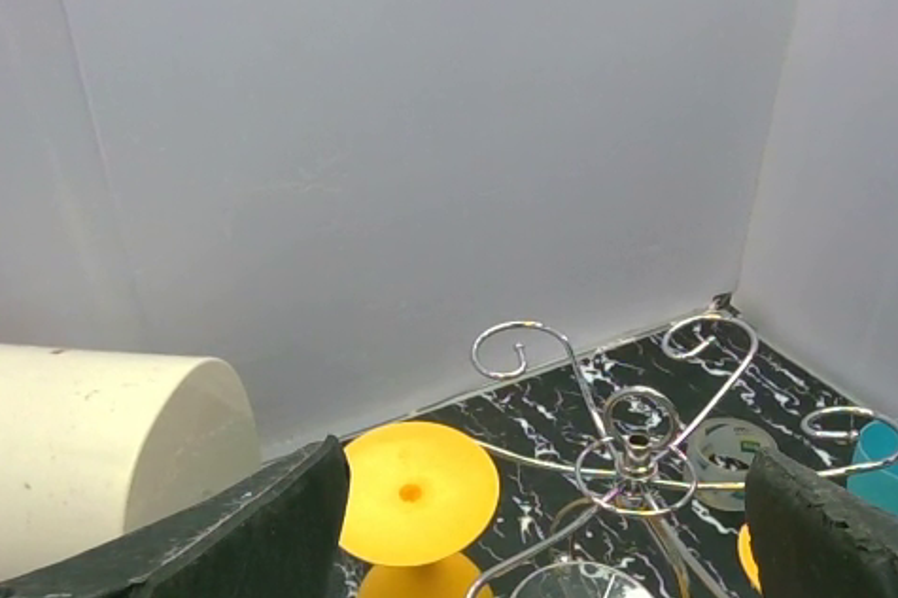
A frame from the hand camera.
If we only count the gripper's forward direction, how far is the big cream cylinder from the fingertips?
About 0.174 m
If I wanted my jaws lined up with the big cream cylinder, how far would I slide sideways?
Left: 0.290 m
